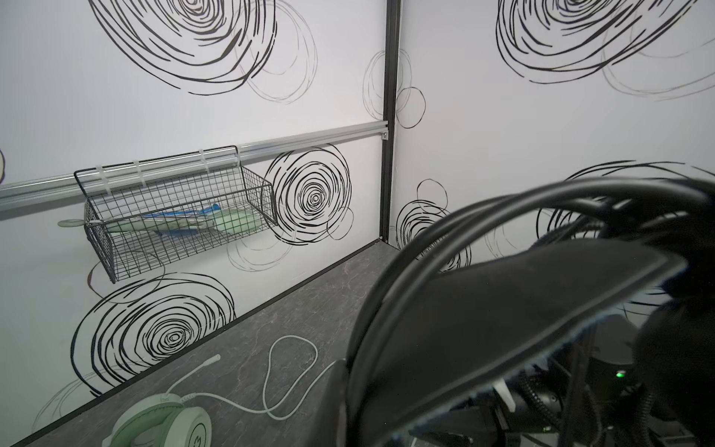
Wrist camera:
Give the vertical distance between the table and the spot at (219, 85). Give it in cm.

Its height is 53.7 cm.

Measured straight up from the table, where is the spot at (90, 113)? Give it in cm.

Its height is 50.5 cm.

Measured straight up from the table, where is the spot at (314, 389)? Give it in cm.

Its height is 0.0 cm.

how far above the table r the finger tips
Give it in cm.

The tips are 44.4 cm up.

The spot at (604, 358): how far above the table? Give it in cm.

Its height is 33.8 cm.

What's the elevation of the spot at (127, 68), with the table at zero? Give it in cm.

It's 56.5 cm up.

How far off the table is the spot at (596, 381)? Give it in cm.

Its height is 31.0 cm.

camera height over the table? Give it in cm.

It's 53.4 cm up.

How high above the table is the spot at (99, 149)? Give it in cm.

Its height is 45.1 cm.

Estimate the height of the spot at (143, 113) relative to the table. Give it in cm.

Its height is 49.9 cm.

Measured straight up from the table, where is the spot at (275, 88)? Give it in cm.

Its height is 52.9 cm.

